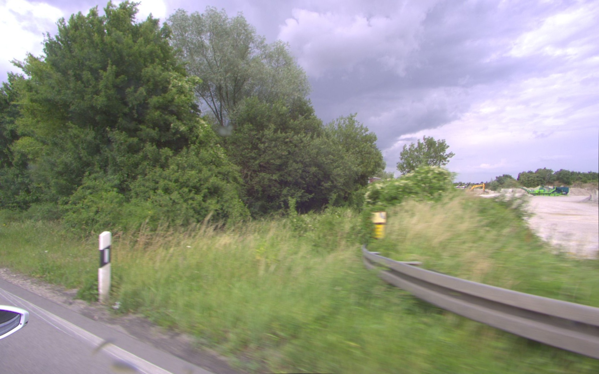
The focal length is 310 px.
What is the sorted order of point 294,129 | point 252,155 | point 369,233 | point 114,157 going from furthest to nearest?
1. point 294,129
2. point 252,155
3. point 114,157
4. point 369,233

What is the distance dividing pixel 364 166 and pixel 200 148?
64.8 feet

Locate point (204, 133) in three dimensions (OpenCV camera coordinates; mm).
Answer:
(-4069, -2432, 13043)

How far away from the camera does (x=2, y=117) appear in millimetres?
18894

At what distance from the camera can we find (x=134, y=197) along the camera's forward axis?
399 inches

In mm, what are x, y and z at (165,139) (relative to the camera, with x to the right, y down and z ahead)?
(-5417, -2071, 12341)

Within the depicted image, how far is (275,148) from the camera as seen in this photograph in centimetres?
1780

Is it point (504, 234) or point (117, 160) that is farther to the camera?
point (117, 160)

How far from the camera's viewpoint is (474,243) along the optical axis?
4.86 meters

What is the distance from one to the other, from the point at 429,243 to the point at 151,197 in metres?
9.80

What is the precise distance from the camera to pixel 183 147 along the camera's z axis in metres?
13.4

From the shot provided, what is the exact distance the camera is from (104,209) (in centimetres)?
1069

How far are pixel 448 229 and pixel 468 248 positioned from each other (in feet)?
4.40

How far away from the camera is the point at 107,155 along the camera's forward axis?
12111 millimetres

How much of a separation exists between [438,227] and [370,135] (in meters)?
27.1

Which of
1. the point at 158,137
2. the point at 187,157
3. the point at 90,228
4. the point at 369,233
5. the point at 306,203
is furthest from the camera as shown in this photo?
the point at 306,203

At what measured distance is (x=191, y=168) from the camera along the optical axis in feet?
39.3

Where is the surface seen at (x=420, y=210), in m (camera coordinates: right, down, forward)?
(2.58, 0.37, 6.56)

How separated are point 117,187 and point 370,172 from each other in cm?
2527

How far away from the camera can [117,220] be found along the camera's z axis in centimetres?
1022

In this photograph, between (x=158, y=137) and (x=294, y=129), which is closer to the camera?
(x=158, y=137)

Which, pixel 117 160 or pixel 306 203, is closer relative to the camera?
pixel 117 160

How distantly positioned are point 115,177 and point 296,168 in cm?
941
